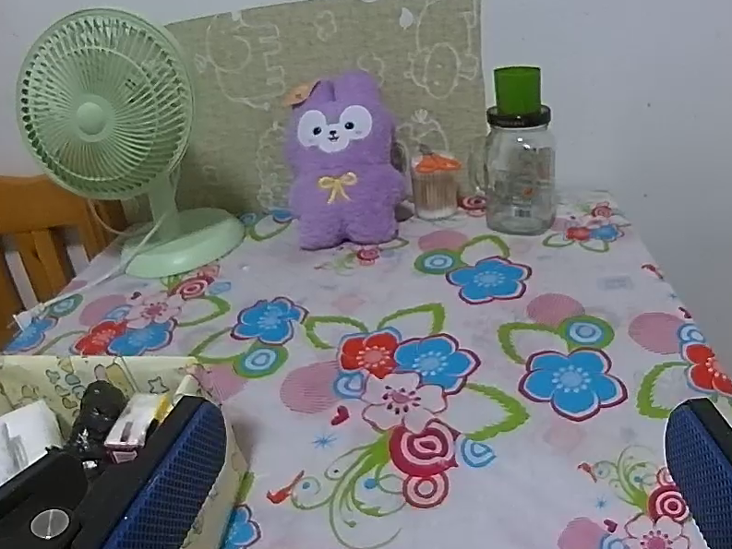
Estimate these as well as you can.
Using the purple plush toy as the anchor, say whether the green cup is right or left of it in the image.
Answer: right
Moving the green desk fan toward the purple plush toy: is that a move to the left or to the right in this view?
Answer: right
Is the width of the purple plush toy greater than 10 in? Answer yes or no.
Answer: no
